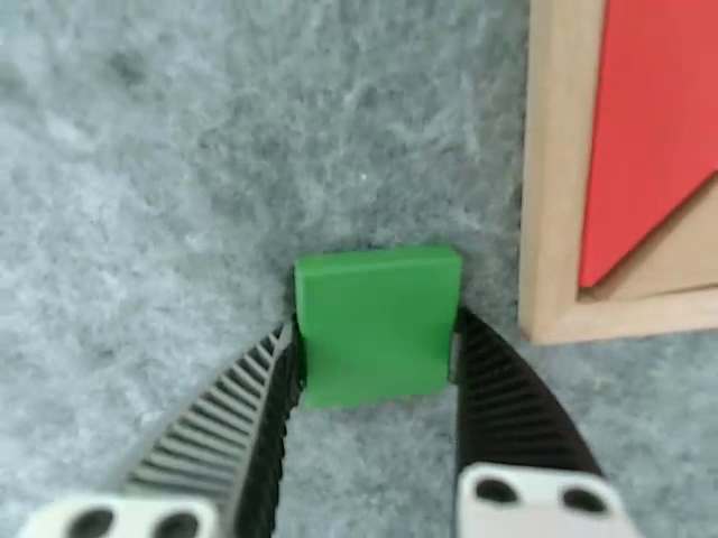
So how far away from us is the point at (673, 252) in this picture?
a: 110 mm
b: 231 mm
Answer: a
The point at (63, 86) — depth?
a: 55 mm
b: 100 mm
Answer: b
depth from camera for the point at (62, 354)
a: 272 mm
b: 188 mm
c: 129 mm
Answer: c
From the point at (62, 354), how far is the point at (254, 233)?
a: 114 mm
b: 62 mm
c: 33 mm
Answer: b
What is the depth value of the point at (254, 233)?
a: 58 mm
b: 113 mm
Answer: b
Estimate the distance that separates the point at (633, 277) and the point at (63, 86).
a: 232 mm
b: 125 mm
c: 433 mm
d: 67 mm
Answer: b
